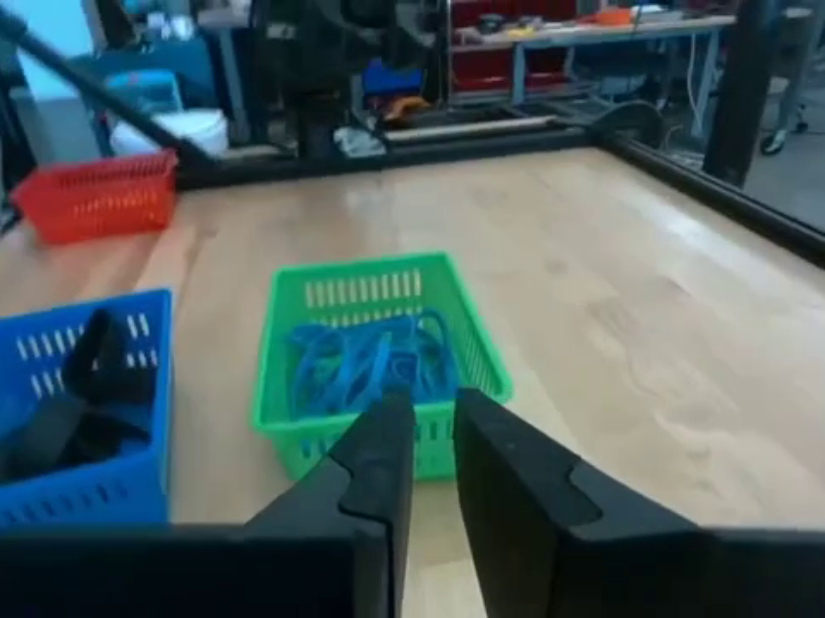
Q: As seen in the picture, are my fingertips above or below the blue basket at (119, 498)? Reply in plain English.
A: The fingertips appear above the blue basket at (119, 498) in the picture.
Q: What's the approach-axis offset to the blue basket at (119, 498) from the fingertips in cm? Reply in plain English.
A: Something like 9.0 cm.
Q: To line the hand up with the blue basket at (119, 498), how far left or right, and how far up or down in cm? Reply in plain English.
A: Shift 11.9 cm left and 9.8 cm down.
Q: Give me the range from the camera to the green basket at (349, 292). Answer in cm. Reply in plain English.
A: I'd say 36.0 cm.
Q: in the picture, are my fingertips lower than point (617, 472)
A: No.
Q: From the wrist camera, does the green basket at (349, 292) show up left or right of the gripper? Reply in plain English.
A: Left, no doubt.
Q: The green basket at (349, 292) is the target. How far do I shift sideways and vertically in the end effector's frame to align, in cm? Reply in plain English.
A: You'd move 3.2 cm left and 6.2 cm down.
